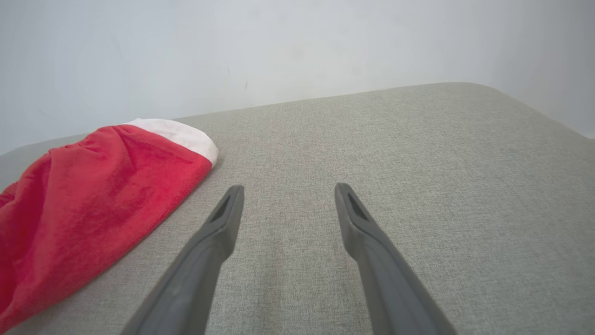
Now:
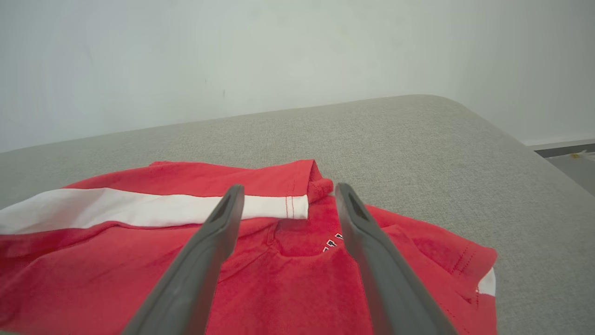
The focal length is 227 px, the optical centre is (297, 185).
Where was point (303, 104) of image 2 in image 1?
[327, 96]
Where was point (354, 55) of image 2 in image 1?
[382, 43]
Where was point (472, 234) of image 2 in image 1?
[535, 222]
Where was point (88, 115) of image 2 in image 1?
[114, 108]
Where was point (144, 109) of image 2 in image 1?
[168, 102]
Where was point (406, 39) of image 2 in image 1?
[438, 25]
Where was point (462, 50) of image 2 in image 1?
[498, 36]
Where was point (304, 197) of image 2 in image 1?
moved
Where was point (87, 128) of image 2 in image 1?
[113, 121]
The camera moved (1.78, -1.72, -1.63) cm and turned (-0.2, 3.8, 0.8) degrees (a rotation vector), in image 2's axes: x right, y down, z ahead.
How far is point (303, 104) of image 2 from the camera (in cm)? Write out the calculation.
In image 1: (327, 96)
Lens distortion: small
Corrected for the turn = (327, 96) rotated by (0.2, -3.8, -0.8) degrees = (311, 95)
Shift in y = 95 - 104 = -9 px, too small to triangulate
Estimated depth ≈ 59.1 cm
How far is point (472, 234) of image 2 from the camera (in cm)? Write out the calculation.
In image 1: (535, 222)
Lens distortion: too large to triangulate
Estimated depth ≈ 19.1 cm
